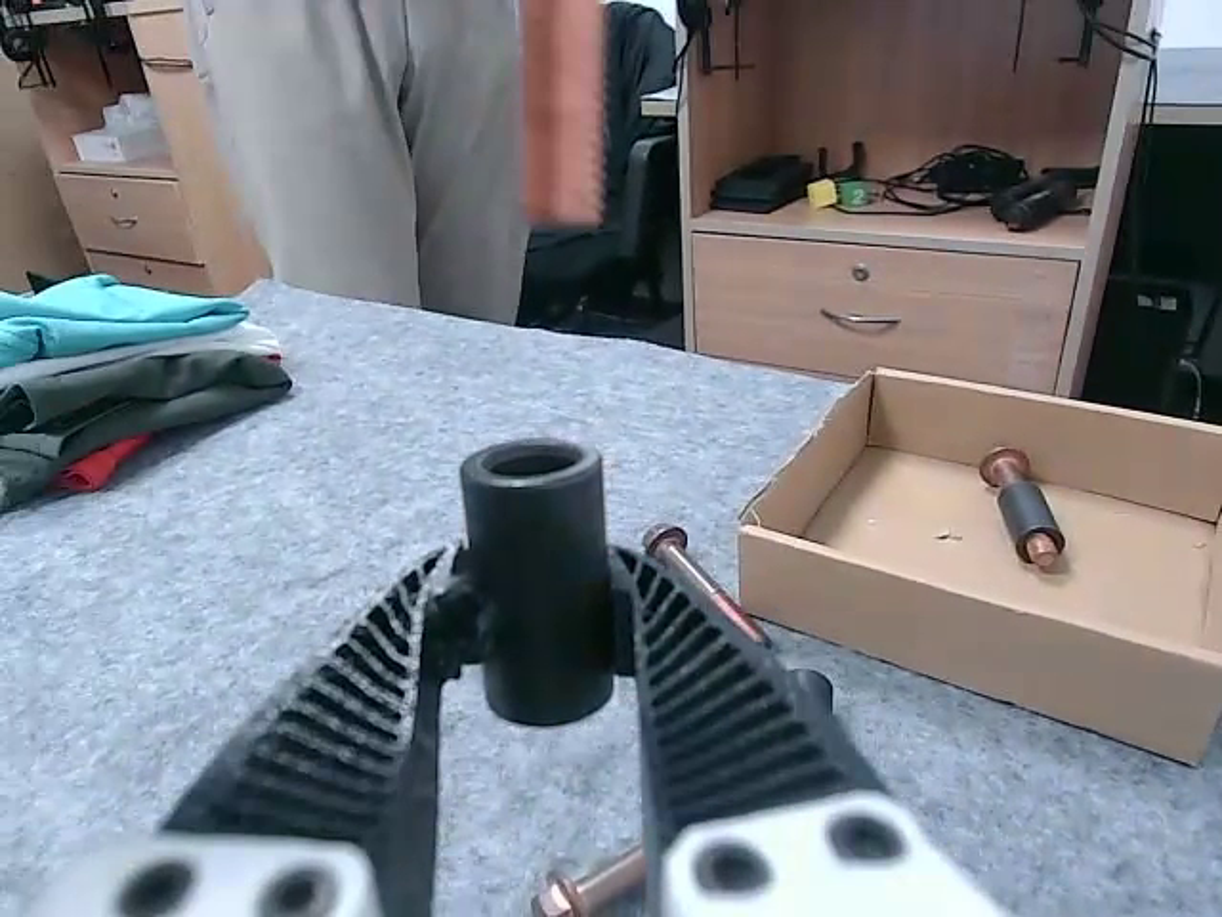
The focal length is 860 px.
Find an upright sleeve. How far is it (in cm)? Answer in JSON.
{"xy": [537, 545], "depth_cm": 11.5}
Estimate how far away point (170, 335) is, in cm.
48.2
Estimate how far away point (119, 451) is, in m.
0.457
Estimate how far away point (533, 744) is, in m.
0.279
